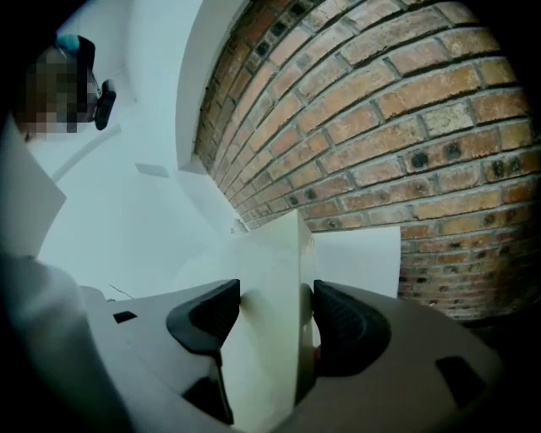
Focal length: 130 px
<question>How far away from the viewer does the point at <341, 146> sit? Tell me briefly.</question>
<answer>The distance from the camera to the point at <341, 146> is 258 mm.</answer>
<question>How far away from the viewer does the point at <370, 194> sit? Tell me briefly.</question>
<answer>The distance from the camera to the point at <370, 194> is 275 mm.</answer>
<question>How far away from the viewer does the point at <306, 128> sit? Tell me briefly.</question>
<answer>The distance from the camera to the point at <306, 128> is 282 mm.</answer>
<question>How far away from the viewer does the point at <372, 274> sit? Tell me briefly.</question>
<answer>The distance from the camera to the point at <372, 274> is 227 mm.</answer>
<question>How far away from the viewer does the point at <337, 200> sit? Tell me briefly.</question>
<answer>The distance from the camera to the point at <337, 200> is 349 mm.</answer>
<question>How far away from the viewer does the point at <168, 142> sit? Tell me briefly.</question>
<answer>The distance from the camera to the point at <168, 142> is 506 mm.</answer>
